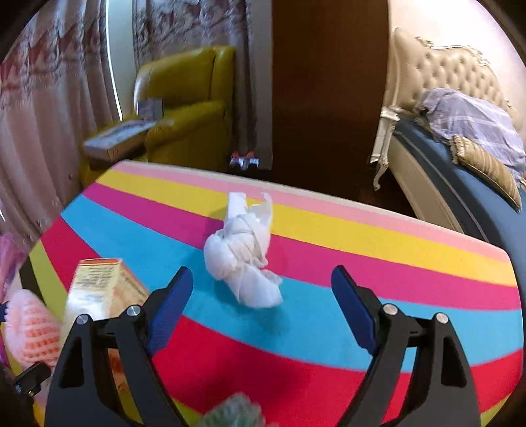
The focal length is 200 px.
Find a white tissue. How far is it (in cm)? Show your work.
Pixel: (244, 257)
Endpoints: (203, 255), (268, 248)
Size in the image = sqrt((268 - 203)^2 + (255 - 248)^2) = 65 px
Actual size ≈ 4.6 cm
Distance = focal length * actual size / size in the image = 200 * 4.6 / 65 = 14.2 cm
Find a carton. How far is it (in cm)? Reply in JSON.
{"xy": [98, 295], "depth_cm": 9.3}
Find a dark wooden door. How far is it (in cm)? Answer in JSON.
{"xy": [325, 82], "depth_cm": 35.8}
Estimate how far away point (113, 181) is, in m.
0.299
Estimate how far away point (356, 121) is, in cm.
40.2
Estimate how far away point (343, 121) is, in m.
0.411
